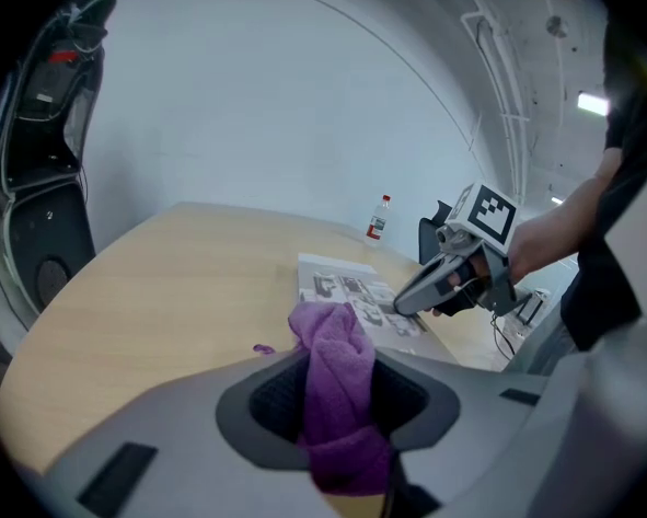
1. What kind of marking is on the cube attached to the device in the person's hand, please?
A black and white blocky square marker
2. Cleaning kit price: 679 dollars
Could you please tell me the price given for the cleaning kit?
679 dollars
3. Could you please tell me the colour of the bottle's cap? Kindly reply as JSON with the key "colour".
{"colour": "red"}
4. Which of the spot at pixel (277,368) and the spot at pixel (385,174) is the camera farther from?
The spot at pixel (385,174).
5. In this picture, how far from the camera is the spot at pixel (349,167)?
0.999 meters.
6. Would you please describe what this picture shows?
A gripper's jaws are around a bunched purple cloth at a wooden-topped table with a printed sheet and a bottle on it, while a person holds another gripper device on the right.
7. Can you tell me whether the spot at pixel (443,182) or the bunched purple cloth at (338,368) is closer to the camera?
The bunched purple cloth at (338,368).
